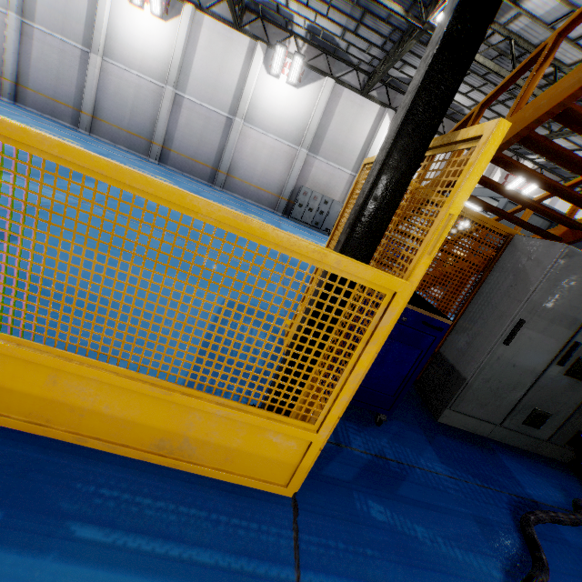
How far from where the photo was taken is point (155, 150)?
1716 cm

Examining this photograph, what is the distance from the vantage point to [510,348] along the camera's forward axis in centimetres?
299

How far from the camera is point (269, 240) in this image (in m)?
1.26

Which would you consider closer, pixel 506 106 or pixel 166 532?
pixel 166 532

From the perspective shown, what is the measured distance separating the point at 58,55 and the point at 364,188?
2250cm

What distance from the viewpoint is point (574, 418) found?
3.36m

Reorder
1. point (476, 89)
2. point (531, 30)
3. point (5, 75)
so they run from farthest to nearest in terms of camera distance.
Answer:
point (5, 75)
point (476, 89)
point (531, 30)

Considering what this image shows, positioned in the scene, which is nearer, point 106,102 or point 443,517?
point 443,517

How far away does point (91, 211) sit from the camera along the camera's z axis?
1.22m

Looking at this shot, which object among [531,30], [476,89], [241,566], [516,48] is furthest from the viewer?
[476,89]

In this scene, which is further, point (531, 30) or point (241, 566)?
point (531, 30)

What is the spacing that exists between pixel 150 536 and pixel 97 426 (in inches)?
24.4

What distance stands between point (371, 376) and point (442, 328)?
735mm

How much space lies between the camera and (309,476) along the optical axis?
201 centimetres

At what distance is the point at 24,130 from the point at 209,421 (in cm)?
152

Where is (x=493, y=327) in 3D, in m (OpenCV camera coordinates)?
(2.13, 0.39, 3.06)

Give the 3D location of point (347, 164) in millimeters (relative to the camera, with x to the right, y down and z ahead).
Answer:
(3525, -7867, 18047)

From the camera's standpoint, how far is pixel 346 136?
17516 mm

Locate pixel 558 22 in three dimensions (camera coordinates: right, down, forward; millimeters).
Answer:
(8002, -8030, 8695)

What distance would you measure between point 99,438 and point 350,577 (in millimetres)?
1547

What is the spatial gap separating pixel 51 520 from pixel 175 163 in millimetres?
19477

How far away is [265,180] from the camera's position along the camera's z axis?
59.6ft

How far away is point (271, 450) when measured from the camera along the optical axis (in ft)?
5.60
